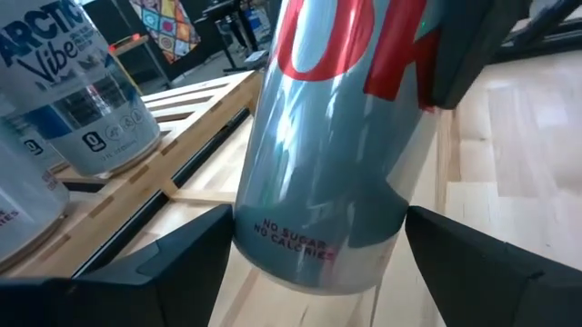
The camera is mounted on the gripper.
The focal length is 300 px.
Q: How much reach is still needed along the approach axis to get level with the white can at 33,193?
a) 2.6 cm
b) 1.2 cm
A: a) 2.6 cm
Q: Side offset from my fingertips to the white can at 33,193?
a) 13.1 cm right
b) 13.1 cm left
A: b) 13.1 cm left
